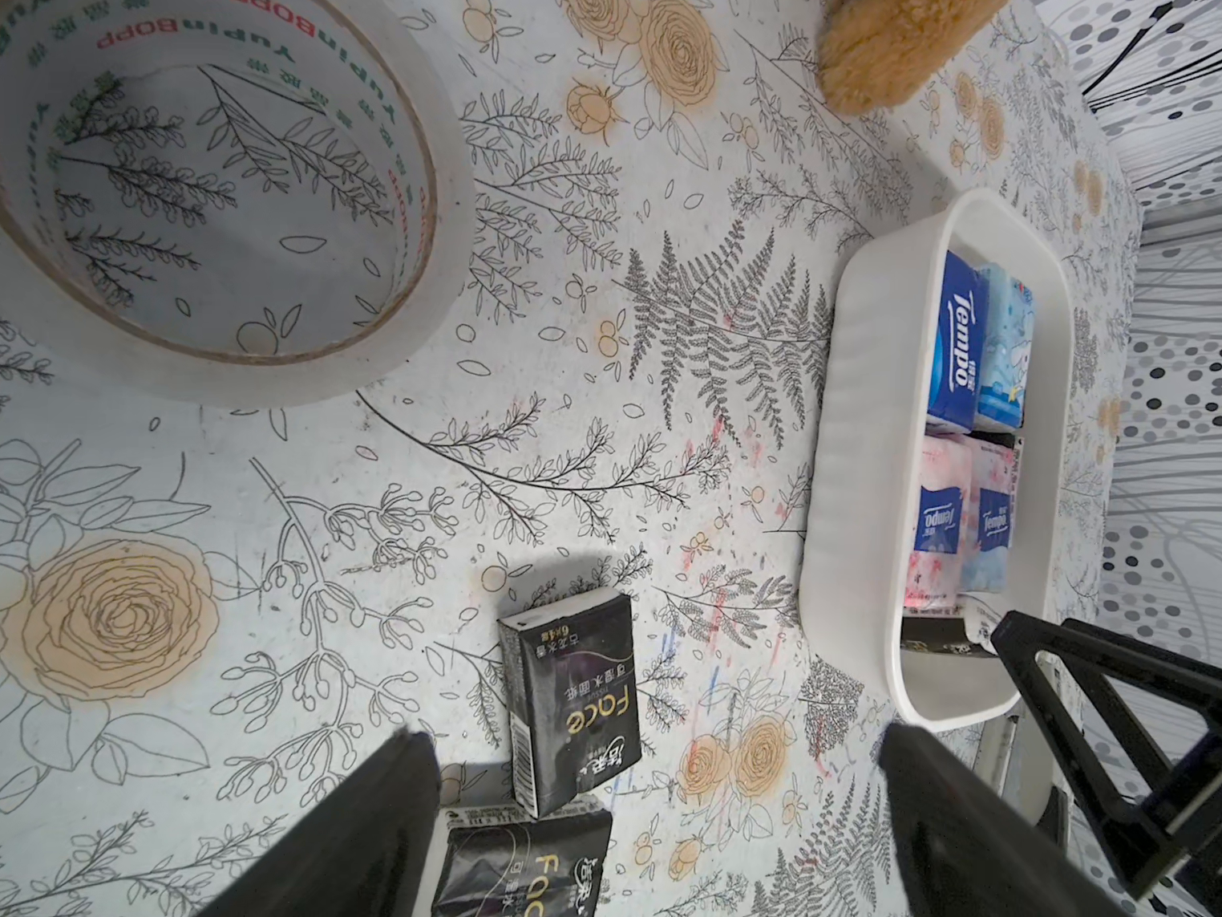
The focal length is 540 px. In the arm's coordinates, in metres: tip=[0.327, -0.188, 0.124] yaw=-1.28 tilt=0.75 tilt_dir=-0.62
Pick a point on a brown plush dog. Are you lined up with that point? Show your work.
Brown plush dog: pixel (892, 35)
Spot straight below the gripper: (451, 593)
Offset right in the picture ≈ 0.199 m
Offset up in the picture ≈ 0.229 m
Picture right, in the arm's axes = (cos(yaw), sin(yaw)) = (cos(-1.28), sin(-1.28)) = (0.287, -0.958)
Picture up, in the arm's axes = (-sin(yaw), cos(yaw)) = (0.958, 0.287)
Move = offset right * picture right + offset up * picture up = 0.199 * (0.287, -0.958) + 0.229 * (0.958, 0.287) = (0.276, -0.125) m
New position = tip + move = (0.327, -0.188) + (0.276, -0.125) = (0.603, -0.313) m
Length of the move = sqrt(0.276^2 + (-0.125)^2) = 0.303 m
Lined up (within 0.02 m)? 0.303 >= 0.02, so no
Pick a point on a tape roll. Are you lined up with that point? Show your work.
Tape roll: pixel (176, 156)
Spot straight below the gripper: (451, 593)
Offset right in the picture ≈ -0.069 m
Offset up in the picture ≈ 0.120 m
Picture right, in the arm's axes = (cos(yaw), sin(yaw)) = (cos(-1.28), sin(-1.28)) = (0.287, -0.958)
Picture up, in the arm's axes = (-sin(yaw), cos(yaw)) = (0.958, 0.287)
Move = offset right * picture right + offset up * picture up = -0.069 * (0.287, -0.958) + 0.120 * (0.958, 0.287) = (0.095, 0.101) m
New position = tip + move = (0.327, -0.188) + (0.095, 0.101) = (0.422, -0.087) m
Length of the move = sqrt(0.095^2 + 0.101^2) = 0.139 m
Lined up (within 0.02 m)? 0.139 >= 0.02, so no
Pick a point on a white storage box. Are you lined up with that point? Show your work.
White storage box: pixel (855, 620)
Spot straight below the gripper: (451, 593)
Offset right in the picture ≈ 0.167 m
Offset up in the picture ≈ -0.031 m
Picture right, in the arm's axes = (cos(yaw), sin(yaw)) = (cos(-1.28), sin(-1.28)) = (0.287, -0.958)
Picture up, in the arm's axes = (-sin(yaw), cos(yaw)) = (0.958, 0.287)
Move = offset right * picture right + offset up * picture up = 0.167 * (0.287, -0.958) + (-0.031) * (0.958, 0.287) = (0.018, -0.169) m
New position = tip + move = (0.327, -0.188) + (0.018, -0.169) = (0.345, -0.357) m
Length of the move = sqrt(0.018^2 + (-0.169)^2) = 0.170 m
Lined up (within 0.02 m)? 0.170 >= 0.02, so no
